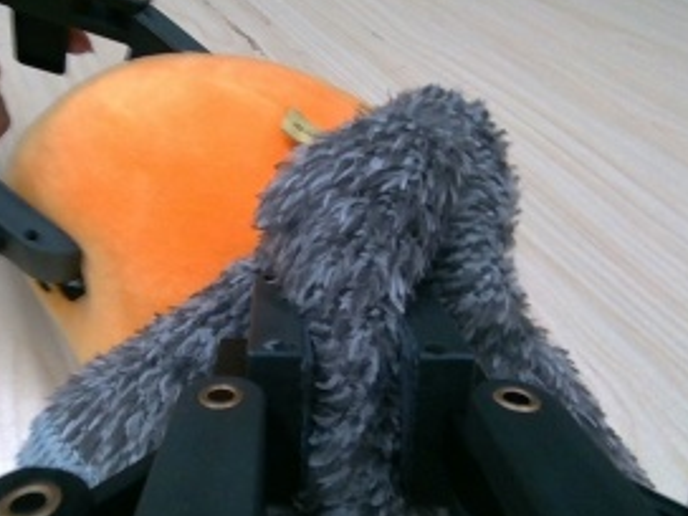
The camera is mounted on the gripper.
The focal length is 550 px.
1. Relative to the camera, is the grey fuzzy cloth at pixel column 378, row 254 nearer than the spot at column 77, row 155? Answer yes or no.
Yes.
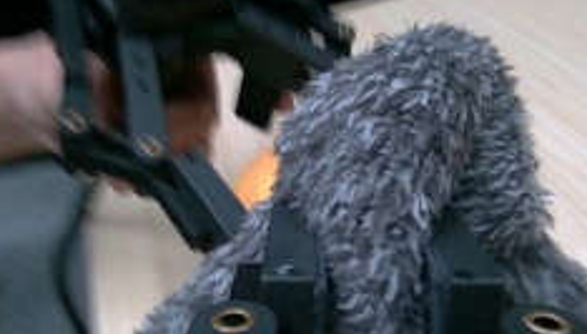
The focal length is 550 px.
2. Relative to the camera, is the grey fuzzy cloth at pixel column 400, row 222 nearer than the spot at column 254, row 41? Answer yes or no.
Yes.
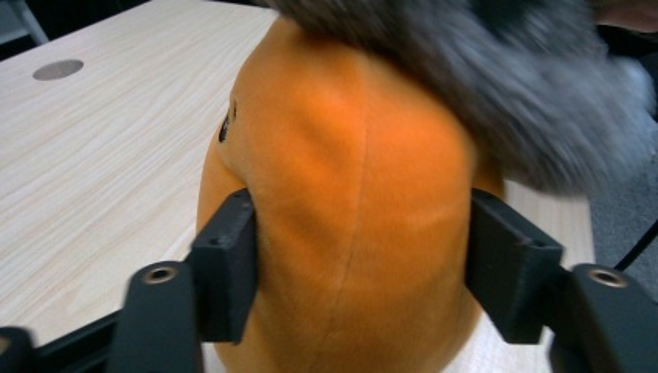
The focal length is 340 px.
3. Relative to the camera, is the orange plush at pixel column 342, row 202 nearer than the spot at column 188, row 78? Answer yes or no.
Yes.
